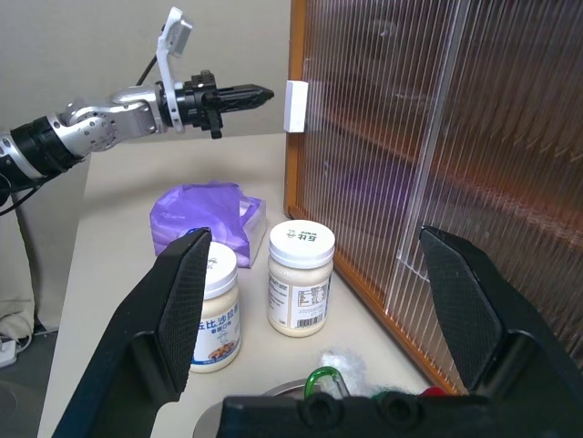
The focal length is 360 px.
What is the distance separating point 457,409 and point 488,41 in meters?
0.208

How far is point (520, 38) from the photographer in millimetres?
185

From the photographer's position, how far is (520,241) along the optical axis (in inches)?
8.04

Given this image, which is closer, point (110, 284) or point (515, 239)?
point (515, 239)

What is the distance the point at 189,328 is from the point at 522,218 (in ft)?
0.635

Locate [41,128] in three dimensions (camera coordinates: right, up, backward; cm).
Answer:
(-25.6, 9.3, -37.5)

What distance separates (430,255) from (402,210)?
188mm

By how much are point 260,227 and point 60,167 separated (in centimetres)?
23.1

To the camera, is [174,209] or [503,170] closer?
[503,170]

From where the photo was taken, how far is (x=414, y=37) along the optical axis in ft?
0.801

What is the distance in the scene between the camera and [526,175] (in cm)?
19.5

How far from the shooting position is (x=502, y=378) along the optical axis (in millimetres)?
70

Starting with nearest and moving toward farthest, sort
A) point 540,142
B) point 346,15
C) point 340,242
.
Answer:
point 540,142 → point 346,15 → point 340,242

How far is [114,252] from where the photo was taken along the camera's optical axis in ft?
1.342

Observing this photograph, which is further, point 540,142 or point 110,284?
point 110,284

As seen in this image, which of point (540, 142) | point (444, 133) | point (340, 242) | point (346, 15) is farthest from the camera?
point (340, 242)

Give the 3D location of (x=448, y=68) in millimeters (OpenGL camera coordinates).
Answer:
(100, 93, -225)

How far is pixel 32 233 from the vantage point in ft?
2.743

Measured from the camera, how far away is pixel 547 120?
0.591 feet

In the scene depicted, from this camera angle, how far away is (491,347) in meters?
0.069

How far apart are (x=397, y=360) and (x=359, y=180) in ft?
0.517

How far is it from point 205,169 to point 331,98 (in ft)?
1.036

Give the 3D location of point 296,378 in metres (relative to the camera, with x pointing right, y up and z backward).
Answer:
(0.007, -0.128, -0.289)
